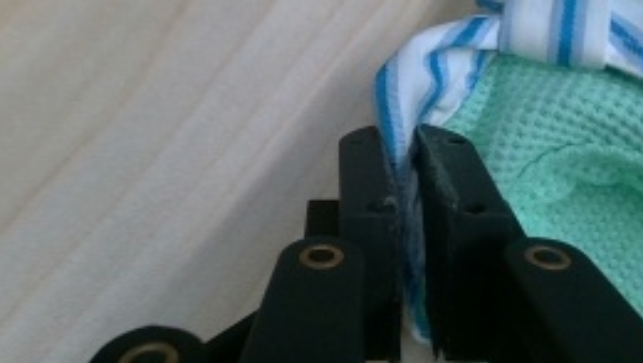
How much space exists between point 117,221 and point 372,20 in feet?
0.249

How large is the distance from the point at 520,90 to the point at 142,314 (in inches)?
3.43

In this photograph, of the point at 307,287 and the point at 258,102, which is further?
the point at 258,102

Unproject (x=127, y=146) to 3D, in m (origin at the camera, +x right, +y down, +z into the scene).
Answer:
(-0.044, -0.008, 0.124)

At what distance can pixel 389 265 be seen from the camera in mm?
78

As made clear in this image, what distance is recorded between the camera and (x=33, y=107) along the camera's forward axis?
12.5 cm

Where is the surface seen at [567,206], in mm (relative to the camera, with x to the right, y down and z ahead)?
(45, 4, 96)

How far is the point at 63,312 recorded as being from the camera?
0.378 ft

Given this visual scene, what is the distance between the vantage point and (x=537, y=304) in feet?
0.202

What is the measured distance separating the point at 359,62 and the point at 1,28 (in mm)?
86

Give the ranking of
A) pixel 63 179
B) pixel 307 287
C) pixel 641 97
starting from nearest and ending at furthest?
pixel 307 287 → pixel 641 97 → pixel 63 179

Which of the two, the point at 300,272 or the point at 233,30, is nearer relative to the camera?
the point at 300,272

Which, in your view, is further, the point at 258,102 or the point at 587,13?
the point at 258,102

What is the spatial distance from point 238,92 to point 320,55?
2.2 cm

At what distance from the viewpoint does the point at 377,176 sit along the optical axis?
8.5cm

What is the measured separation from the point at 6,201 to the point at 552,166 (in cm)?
11.2

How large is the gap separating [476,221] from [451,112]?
30 mm

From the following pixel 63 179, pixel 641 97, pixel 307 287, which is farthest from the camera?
pixel 63 179

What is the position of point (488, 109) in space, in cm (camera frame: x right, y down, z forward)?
(3.0, -1.3, 9.5)

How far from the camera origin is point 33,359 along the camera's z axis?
113 mm

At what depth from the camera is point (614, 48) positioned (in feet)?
0.325

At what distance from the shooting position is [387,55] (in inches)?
5.13

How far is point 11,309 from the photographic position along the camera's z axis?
0.115 meters
